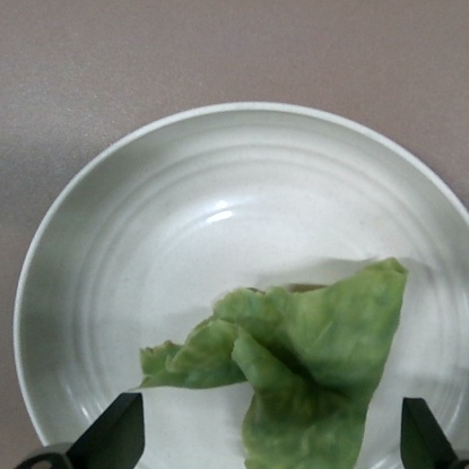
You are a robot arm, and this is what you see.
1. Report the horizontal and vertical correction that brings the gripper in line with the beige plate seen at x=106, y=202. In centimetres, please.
Move the gripper 6.7 centimetres left and 8.1 centimetres up.
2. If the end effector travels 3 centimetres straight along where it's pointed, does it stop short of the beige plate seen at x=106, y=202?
No
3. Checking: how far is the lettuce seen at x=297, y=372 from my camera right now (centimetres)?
That's 17.4 centimetres.
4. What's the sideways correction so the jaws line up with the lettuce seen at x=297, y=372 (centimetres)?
0.9 centimetres right to line up with the lettuce seen at x=297, y=372.
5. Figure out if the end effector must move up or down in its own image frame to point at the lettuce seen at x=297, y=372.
Move the hand up.
